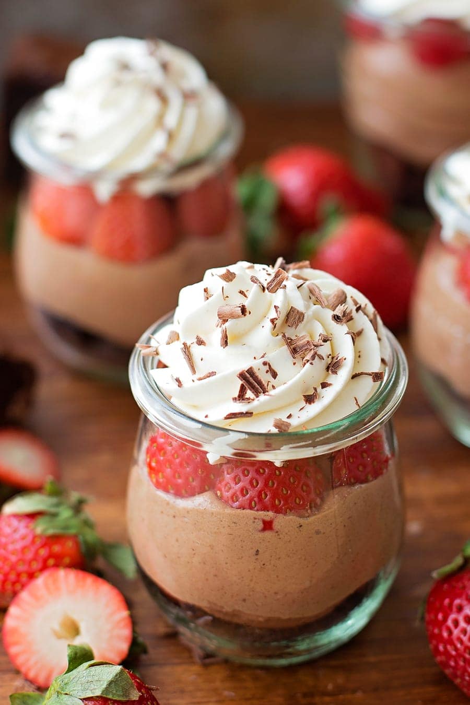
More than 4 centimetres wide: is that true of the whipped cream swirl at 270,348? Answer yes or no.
yes
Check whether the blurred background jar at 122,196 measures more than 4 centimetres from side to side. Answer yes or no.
yes
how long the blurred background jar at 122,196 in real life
11 centimetres
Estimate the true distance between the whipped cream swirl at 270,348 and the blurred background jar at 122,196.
12 centimetres
